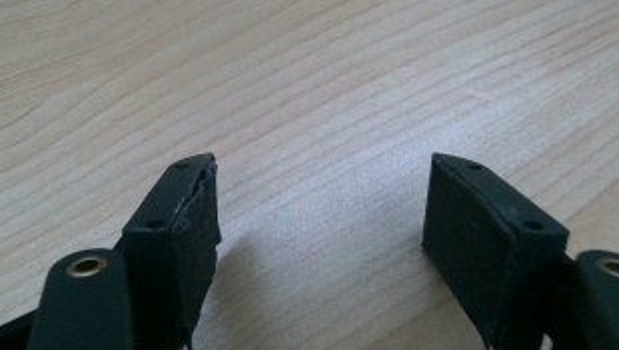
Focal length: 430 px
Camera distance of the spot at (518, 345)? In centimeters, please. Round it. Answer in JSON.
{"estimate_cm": 7}

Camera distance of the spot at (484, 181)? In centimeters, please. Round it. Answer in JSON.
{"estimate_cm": 8}

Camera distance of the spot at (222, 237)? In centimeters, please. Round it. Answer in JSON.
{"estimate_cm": 12}

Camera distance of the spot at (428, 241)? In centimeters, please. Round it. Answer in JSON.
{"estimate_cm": 11}

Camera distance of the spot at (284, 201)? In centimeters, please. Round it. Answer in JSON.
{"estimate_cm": 12}

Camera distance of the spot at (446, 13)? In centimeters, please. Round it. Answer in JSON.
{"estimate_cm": 15}

